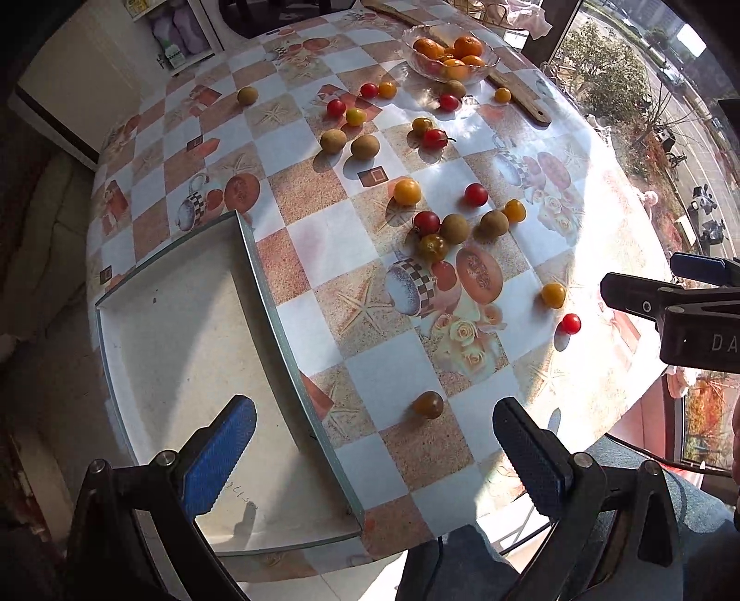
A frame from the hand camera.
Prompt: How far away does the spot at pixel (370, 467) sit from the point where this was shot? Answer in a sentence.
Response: The scene depth at the spot at pixel (370, 467) is 219 mm.

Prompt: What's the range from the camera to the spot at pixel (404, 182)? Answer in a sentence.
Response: The estimated depth of the spot at pixel (404, 182) from the camera is 227 mm.

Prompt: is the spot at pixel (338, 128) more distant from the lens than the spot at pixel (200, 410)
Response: Yes

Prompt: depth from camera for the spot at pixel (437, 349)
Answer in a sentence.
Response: The z-distance from the camera to the spot at pixel (437, 349) is 230 mm.

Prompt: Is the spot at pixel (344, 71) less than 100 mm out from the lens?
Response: No

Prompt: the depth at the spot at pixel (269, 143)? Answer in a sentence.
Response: From the lens, the spot at pixel (269, 143) is about 259 mm away.

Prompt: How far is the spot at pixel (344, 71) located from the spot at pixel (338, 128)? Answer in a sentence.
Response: The Euclidean distance from the spot at pixel (344, 71) to the spot at pixel (338, 128) measures 120 mm.

